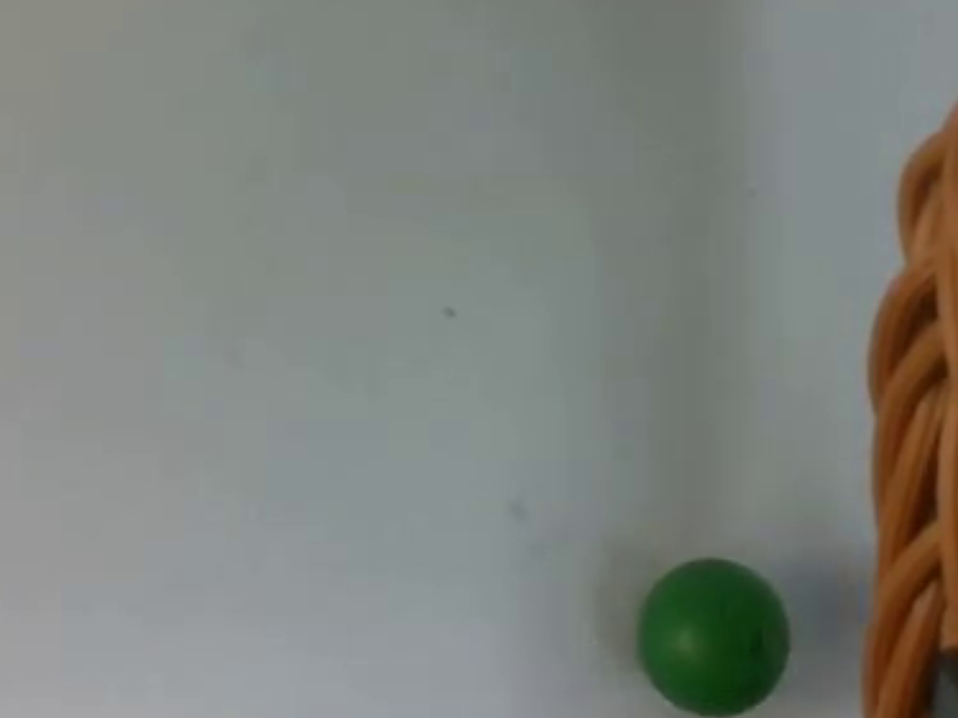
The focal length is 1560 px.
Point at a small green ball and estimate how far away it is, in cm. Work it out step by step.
Position in the image: (711, 622)
Edge pixels: (714, 560), (714, 716)
Size in pixels = 716 - 560 = 156 px
Actual size: about 4.4 cm
Depth = focal length * actual size / size in pixels = 1560 * 4.4 / 156 = 44.0 cm
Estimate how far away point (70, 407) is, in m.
0.398
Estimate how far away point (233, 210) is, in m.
0.421
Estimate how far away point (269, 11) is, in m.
0.431
